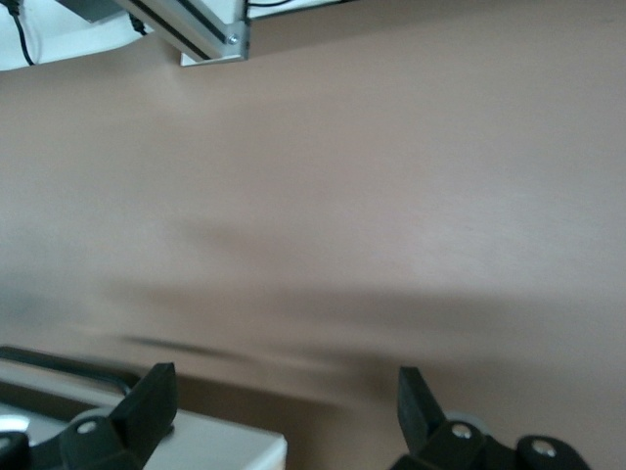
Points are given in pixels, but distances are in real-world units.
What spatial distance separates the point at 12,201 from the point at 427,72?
22.63 inches

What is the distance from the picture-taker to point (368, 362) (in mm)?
337

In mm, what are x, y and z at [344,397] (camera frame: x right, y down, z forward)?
(27, 146, 342)

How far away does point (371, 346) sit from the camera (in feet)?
1.106

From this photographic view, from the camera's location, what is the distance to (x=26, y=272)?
510mm

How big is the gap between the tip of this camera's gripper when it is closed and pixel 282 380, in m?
0.217

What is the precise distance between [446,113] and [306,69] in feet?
0.482

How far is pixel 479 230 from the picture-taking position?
31.2 cm

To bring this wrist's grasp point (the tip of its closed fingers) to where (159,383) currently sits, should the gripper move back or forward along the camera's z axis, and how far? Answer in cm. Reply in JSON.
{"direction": "back", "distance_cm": 2.9}

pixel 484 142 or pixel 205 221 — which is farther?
pixel 205 221

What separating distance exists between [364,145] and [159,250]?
256 millimetres

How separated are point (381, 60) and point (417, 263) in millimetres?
192

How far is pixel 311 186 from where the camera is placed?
1.211ft

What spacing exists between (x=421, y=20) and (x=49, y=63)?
50.6 cm

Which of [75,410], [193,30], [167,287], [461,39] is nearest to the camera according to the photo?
[75,410]

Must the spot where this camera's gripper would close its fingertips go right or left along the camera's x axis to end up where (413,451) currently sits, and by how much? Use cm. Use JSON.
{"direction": "right", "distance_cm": 4.4}

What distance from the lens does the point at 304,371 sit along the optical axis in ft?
1.173

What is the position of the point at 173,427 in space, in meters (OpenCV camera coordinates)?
(-0.095, 0.127, 0.251)

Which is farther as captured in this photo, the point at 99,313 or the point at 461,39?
the point at 99,313

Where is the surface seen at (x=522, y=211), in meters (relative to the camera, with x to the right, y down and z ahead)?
(0.166, -0.020, 0.302)

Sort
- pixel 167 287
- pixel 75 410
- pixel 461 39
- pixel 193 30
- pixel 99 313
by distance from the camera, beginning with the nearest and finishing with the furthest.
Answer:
pixel 75 410 → pixel 461 39 → pixel 193 30 → pixel 167 287 → pixel 99 313

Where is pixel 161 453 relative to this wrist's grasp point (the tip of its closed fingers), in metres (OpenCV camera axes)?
(-0.082, 0.071, 0.063)

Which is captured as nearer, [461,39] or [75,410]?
[75,410]

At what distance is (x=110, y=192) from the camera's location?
46.6 cm

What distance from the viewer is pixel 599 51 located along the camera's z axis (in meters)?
0.291

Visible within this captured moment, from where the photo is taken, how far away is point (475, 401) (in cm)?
30.4

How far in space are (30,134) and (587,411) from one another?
70.8 centimetres
